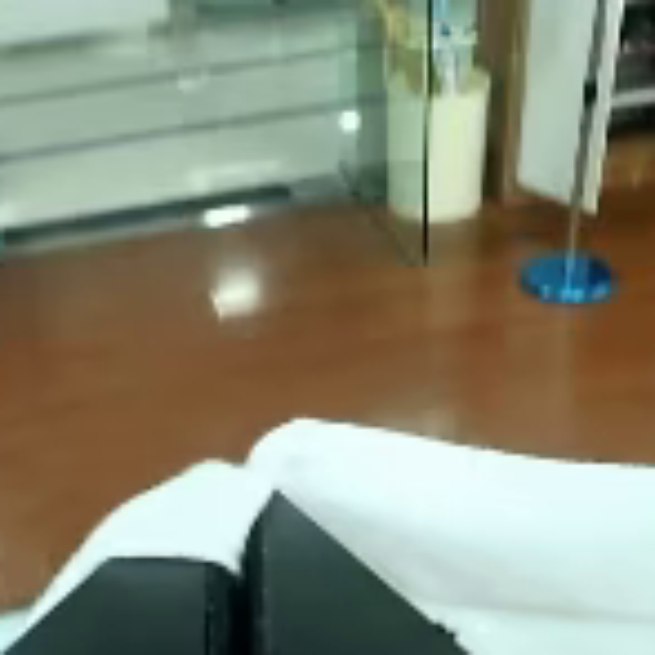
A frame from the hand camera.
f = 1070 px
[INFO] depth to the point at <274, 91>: 6 ft
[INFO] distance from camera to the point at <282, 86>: 6 ft
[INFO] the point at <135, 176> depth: 6 ft
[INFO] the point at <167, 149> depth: 6 ft
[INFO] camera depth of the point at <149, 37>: 5 ft
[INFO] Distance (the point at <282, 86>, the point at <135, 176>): 1 ft
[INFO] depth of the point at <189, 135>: 6 ft
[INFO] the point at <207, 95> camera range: 5 ft
